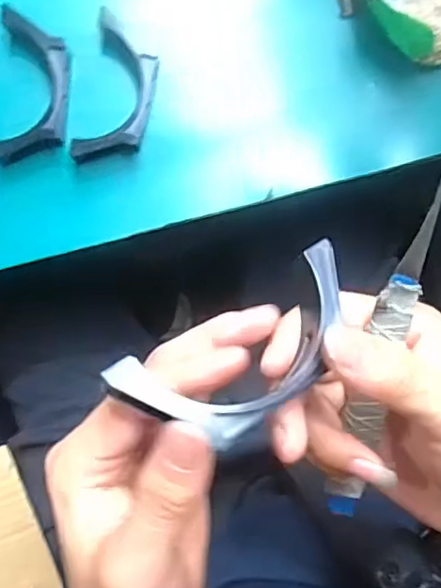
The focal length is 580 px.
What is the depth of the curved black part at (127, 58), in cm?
36.9
